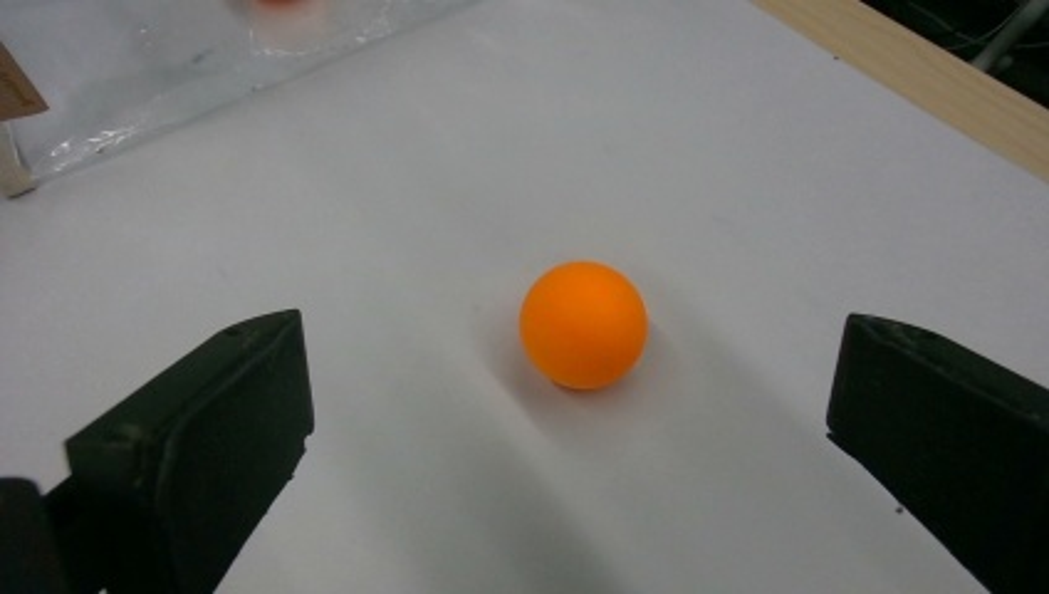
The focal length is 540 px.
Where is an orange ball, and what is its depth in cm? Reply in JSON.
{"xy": [585, 325], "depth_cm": 15.4}
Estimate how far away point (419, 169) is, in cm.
22.2
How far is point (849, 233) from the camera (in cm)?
22.0
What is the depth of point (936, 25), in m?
1.36
